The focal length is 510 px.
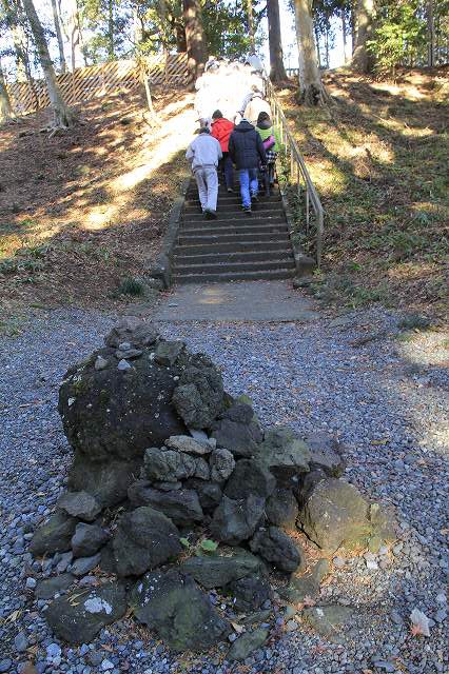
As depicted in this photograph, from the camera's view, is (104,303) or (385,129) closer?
(104,303)

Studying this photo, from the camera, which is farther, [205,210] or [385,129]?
[385,129]

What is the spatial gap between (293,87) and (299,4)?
4.86m

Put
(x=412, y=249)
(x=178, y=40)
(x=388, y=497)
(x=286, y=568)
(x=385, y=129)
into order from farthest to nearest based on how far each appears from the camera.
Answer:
(x=178, y=40)
(x=385, y=129)
(x=412, y=249)
(x=388, y=497)
(x=286, y=568)

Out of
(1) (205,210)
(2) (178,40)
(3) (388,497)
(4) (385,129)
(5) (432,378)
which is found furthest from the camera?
(2) (178,40)

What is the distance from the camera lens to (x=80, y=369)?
3.18 metres

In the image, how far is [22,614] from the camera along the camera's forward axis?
2.37m

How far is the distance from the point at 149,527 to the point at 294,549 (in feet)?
2.40

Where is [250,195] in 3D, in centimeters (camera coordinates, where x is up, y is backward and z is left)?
(311, -1127, -57)

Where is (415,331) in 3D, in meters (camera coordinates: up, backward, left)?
(0.06, -5.64, -2.10)

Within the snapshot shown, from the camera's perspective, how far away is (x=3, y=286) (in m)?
7.59

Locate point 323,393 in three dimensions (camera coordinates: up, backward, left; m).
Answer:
(-0.50, -4.52, -0.87)

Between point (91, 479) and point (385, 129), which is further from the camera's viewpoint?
point (385, 129)

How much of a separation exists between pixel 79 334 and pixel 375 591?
4870 millimetres

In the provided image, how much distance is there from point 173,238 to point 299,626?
345 inches

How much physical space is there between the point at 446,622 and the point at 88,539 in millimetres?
1717

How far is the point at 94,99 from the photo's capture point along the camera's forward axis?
939 inches

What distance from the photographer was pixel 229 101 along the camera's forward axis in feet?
49.4

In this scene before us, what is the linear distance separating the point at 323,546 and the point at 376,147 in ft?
42.3

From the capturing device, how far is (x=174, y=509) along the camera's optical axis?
102 inches

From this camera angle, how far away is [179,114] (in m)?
17.8

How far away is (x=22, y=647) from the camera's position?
2.22 metres

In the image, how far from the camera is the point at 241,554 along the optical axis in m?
2.54
